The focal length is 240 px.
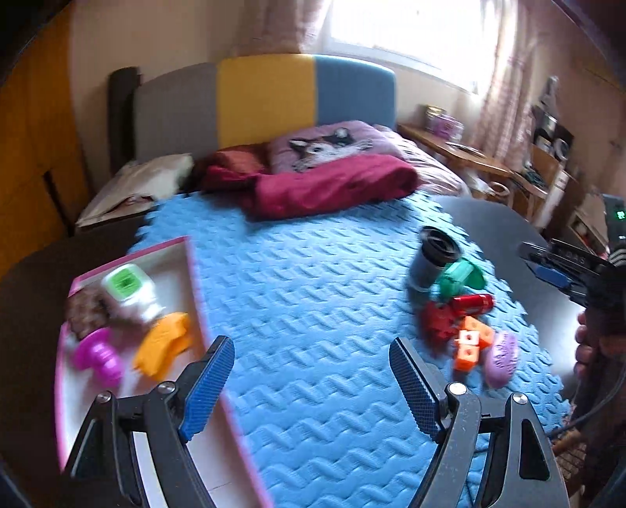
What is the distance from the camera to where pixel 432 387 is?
0.071m

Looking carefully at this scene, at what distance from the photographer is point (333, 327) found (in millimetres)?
233

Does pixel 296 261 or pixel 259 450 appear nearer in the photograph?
pixel 259 450

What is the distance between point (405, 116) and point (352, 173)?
1144 mm

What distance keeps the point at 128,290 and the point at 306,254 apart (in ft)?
0.704

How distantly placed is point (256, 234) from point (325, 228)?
0.326ft

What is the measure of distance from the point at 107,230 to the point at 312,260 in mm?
434

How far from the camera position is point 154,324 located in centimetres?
20.4

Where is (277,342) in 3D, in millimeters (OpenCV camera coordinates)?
(-31, 65, 217)

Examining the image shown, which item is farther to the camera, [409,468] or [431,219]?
[431,219]

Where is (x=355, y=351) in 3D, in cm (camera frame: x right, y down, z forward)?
(4.2, 7.4, 21.5)

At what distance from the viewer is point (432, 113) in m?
1.066

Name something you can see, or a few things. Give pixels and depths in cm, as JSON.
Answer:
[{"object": "pink-rimmed tray", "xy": [188, 250], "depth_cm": 25.7}]

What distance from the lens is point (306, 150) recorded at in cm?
70.1

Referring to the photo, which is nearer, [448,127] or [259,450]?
[259,450]

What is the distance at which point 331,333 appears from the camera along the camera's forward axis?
22.8 centimetres

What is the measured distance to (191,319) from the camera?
224mm

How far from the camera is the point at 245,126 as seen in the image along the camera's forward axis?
77.2 cm
